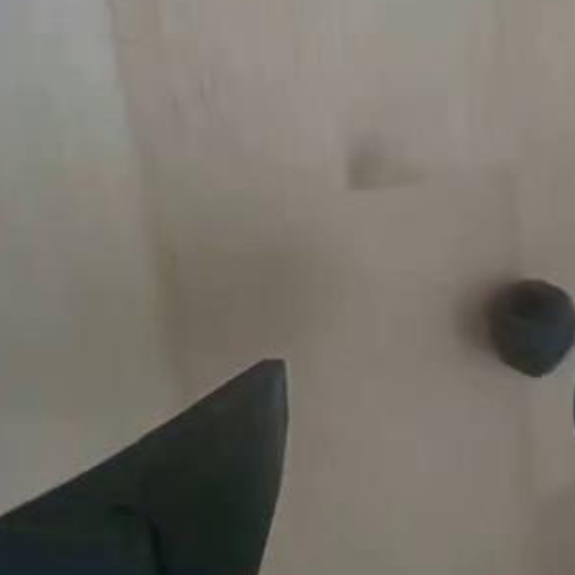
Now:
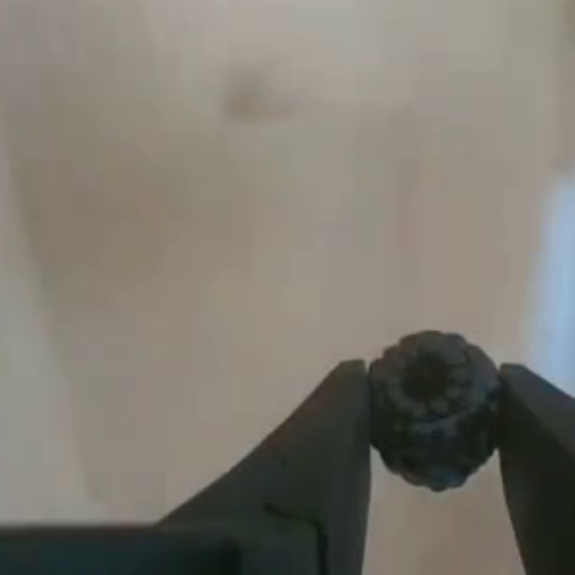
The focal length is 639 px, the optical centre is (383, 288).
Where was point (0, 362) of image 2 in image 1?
hidden
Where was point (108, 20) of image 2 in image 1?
[251, 97]
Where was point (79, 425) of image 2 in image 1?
hidden
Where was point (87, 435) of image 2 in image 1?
hidden
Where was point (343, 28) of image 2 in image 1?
[452, 96]
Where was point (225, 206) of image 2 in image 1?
[351, 265]
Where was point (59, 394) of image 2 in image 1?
hidden
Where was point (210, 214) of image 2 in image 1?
[337, 273]
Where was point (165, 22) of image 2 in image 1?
[299, 97]
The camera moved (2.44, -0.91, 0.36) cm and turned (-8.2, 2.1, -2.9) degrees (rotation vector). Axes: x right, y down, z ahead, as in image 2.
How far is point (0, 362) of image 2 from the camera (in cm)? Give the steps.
Same point in image 1: hidden, so can't triangulate
Depth ≈ 13.7 cm
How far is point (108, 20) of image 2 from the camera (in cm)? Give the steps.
Same point in image 1: (251, 97)
Lens distortion: small
Without the rotation = (251, 97) rotated by (8.2, -2.1, 2.9) degrees = (231, -18)
Shift in x = 231 - 108 = 123 px
Pixels from centre = 231 - 383 = -152 px
Depth = (focal length * move right - pixels from centre * move ahead) / shift = (639 * 2.44 - (-152) * 0.36) / 123 = (1559.16 - (-54.72)) / 123 = 1613.88 / 123 = 13.1 cm
